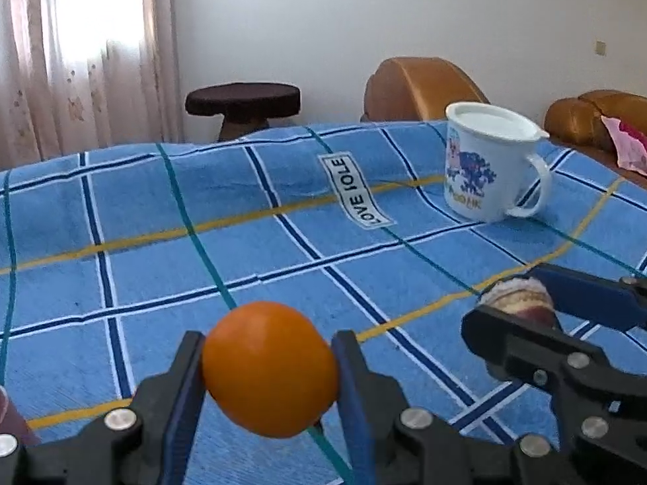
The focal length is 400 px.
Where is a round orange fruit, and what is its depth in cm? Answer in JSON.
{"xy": [271, 371], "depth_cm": 9.6}
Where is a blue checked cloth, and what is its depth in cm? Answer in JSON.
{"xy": [61, 279], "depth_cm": 27.8}
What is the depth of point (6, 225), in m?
0.297
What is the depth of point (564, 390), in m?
0.080
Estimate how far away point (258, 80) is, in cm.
235.4
